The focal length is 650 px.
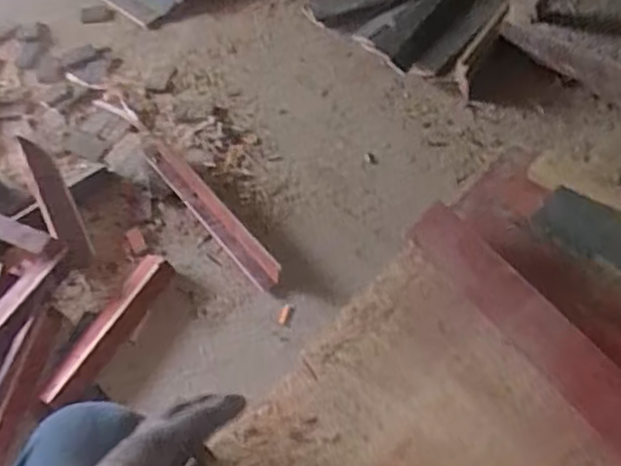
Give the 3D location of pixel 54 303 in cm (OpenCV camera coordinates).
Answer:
(-59.9, 16.5, 152.8)

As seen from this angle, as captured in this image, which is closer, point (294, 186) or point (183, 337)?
point (183, 337)

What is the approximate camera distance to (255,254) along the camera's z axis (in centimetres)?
152.8

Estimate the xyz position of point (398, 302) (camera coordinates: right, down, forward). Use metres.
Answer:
(0.089, 0.071, 0.662)

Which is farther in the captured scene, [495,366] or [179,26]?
[179,26]

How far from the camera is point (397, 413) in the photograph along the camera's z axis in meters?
0.585

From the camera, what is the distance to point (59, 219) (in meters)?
1.585

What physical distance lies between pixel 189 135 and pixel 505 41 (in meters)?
0.897

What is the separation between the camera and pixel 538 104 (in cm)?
181.1

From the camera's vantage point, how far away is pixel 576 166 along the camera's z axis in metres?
0.705

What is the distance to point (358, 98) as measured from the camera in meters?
1.856

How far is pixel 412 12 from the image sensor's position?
199.9 cm

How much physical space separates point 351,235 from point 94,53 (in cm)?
112.5

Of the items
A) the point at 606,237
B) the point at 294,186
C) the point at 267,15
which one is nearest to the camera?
the point at 606,237

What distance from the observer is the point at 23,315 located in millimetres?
1400

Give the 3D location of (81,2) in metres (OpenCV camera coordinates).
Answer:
(-0.824, -0.829, 2.354)

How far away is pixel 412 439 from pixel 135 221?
3.992ft

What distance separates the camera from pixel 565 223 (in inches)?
26.38

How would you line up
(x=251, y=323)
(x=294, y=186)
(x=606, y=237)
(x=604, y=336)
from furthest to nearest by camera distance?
(x=294, y=186), (x=251, y=323), (x=606, y=237), (x=604, y=336)

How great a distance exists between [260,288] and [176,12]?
119.0 centimetres

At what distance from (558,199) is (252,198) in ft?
3.467

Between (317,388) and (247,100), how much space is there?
1.419 meters

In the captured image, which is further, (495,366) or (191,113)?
(191,113)
